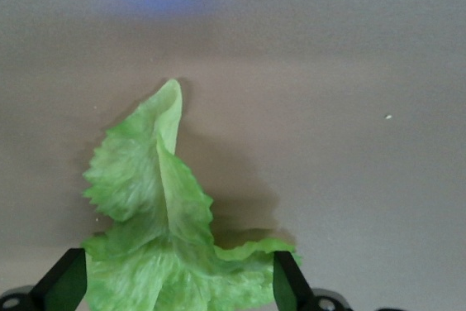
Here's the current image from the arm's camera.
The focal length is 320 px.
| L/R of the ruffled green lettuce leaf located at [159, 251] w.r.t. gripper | left |
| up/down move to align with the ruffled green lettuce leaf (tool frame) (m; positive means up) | 0.004 |
